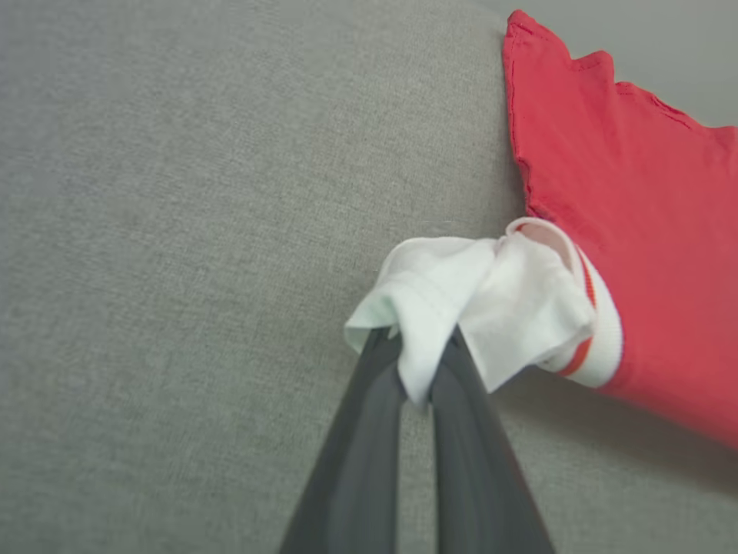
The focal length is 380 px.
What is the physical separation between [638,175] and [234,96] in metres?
0.278

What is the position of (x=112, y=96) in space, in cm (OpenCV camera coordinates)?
(-12.6, -8.9, 18.8)

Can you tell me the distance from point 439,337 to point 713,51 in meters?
0.712

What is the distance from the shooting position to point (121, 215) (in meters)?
0.165

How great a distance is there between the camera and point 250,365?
0.506 feet

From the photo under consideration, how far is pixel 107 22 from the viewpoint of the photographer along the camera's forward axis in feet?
0.689

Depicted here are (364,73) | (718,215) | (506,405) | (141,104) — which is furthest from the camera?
(718,215)

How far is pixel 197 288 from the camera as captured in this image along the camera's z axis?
0.160 meters

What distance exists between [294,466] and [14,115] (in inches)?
7.82

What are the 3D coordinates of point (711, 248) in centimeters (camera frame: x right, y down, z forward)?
(24.4, -2.0, 24.3)

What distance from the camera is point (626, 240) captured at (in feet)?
0.734

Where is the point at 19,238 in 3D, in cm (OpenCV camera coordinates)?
(-13.7, -1.5, 15.4)

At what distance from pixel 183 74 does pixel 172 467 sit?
19.0 centimetres

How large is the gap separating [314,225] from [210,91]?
9.6 centimetres

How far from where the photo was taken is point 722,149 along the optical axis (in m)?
0.310

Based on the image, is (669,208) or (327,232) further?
(669,208)

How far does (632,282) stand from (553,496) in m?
0.129

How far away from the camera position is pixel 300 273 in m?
0.171

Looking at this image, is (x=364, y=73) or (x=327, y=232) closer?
(x=327, y=232)

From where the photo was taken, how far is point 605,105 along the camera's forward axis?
278 mm

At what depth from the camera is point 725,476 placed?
0.178 metres

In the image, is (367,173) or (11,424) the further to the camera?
(367,173)

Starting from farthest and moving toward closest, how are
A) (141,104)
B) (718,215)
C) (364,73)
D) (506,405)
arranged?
(718,215) > (364,73) > (141,104) > (506,405)
